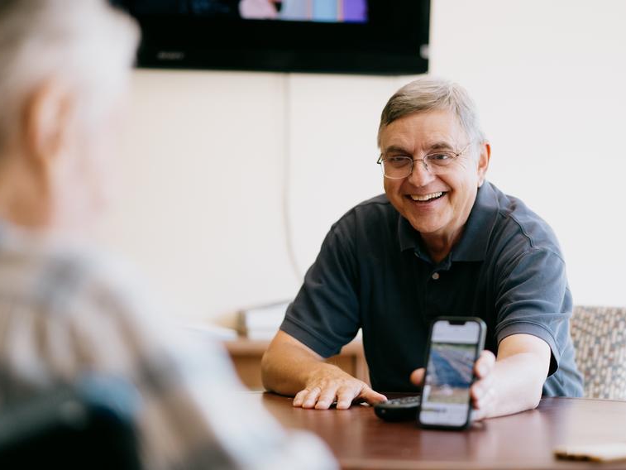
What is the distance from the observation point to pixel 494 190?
6.71 ft

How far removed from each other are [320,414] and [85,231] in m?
0.81

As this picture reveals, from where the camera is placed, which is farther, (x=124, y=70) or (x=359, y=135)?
(x=359, y=135)

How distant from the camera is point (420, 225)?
75.6 inches

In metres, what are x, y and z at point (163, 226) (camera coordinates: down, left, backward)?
(-0.03, 0.47, -2.66)

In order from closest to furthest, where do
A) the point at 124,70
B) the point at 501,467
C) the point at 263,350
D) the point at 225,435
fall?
the point at 225,435 → the point at 124,70 → the point at 501,467 → the point at 263,350

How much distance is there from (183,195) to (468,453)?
5.57 ft

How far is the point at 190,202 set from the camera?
2.66 m

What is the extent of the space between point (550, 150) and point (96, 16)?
2.33 metres

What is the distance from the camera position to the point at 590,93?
2848mm

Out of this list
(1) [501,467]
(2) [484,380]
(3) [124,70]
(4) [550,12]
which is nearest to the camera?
(3) [124,70]

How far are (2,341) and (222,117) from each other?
2.12m

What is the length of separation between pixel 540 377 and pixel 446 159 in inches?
23.2

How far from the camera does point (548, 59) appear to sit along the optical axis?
283 cm

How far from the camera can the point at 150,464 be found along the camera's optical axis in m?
0.63

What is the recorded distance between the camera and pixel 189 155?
8.74 ft

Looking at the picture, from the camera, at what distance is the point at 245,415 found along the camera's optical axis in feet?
2.22

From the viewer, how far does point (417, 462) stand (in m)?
1.07

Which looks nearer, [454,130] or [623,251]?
[454,130]

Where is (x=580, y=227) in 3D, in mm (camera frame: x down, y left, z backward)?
(-24, -910, -2839)

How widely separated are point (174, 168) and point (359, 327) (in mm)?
941

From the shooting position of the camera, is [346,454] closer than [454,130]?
Yes

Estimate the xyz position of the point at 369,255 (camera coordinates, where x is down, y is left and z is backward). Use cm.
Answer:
(5, -14, -202)
